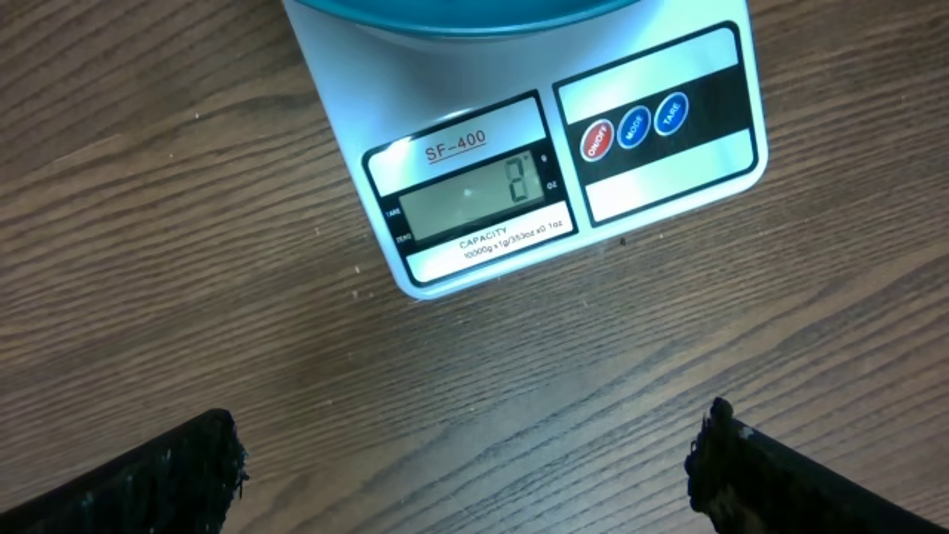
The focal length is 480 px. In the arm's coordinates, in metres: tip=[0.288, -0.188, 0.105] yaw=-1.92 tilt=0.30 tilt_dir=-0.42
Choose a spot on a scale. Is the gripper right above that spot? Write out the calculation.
Scale: at (531, 141)
Going straight down, the gripper lands at: (468, 305)
Gap right in the image ≈ 0.023 m
Gap up in the image ≈ 0.066 m
Image right, in the arm's axes = (cos(yaw), sin(yaw)) = (cos(-1.92), sin(-1.92)) = (-0.342, -0.940)
Image up, in the arm's axes = (-sin(yaw), cos(yaw)) = (0.940, -0.342)
Move = gap right * image right + gap up * image up = 0.023 * (-0.342, -0.940) + 0.066 * (0.940, -0.342) = (0.054, -0.044) m
Goal = tip + move = (0.288, -0.188) + (0.054, -0.044) = (0.342, -0.232) m
Distance to move = sqrt(0.054^2 + (-0.044)^2) = 0.070 m
Lined up (within 0.02 m)? 0.070 >= 0.02, so no
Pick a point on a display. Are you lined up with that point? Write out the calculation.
Display: at (496, 190)
Going straight down, the gripper lands at: (468, 305)
Gap right in the image ≈ 0.010 m
Gap up in the image ≈ 0.048 m
Image right, in the arm's axes = (cos(yaw), sin(yaw)) = (cos(-1.92), sin(-1.92)) = (-0.342, -0.940)
Image up, in the arm's axes = (-sin(yaw), cos(yaw)) = (0.940, -0.342)
Move = gap right * image right + gap up * image up = 0.010 * (-0.342, -0.940) + 0.048 * (0.940, -0.342) = (0.042, -0.026) m
Goal = tip + move = (0.288, -0.188) + (0.042, -0.026) = (0.330, -0.214) m
Distance to move = sqrt(0.042^2 + (-0.026)^2) = 0.049 m
Lined up (within 0.02 m)? 0.049 >= 0.02, so no
